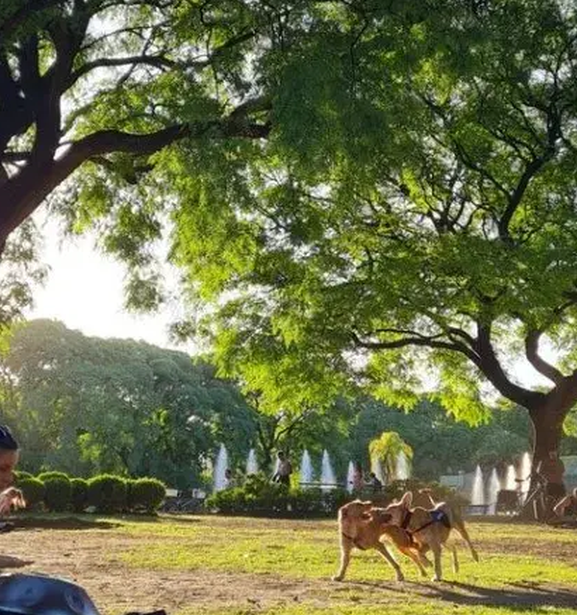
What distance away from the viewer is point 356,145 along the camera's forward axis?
13796 mm

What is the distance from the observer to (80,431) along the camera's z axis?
55827 millimetres

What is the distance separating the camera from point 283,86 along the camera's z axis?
13126 mm

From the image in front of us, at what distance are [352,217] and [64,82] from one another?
12307 mm

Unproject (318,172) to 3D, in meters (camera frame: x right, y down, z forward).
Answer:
(0.38, -1.68, 14.05)

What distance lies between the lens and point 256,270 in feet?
98.9

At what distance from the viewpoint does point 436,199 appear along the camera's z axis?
99.3 ft

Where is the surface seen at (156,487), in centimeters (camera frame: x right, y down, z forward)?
(-361, 494, 3123)

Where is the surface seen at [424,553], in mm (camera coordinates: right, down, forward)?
(1440, 2609, 12076)

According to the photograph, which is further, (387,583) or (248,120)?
(248,120)

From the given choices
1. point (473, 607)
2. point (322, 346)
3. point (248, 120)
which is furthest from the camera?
point (322, 346)

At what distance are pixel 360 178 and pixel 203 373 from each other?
44840 millimetres

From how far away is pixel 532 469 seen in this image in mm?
31938

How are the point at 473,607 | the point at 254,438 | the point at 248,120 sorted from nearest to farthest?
the point at 473,607, the point at 248,120, the point at 254,438

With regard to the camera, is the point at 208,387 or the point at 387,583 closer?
the point at 387,583

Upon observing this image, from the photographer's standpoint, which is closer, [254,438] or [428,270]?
[428,270]

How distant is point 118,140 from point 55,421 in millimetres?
38247

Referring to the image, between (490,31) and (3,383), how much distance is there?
44.3 m

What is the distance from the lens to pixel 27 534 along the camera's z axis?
1924 cm

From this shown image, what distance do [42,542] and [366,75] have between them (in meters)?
8.52

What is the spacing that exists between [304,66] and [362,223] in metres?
16.8

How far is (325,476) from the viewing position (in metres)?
63.6

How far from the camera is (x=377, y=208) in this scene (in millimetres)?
30165
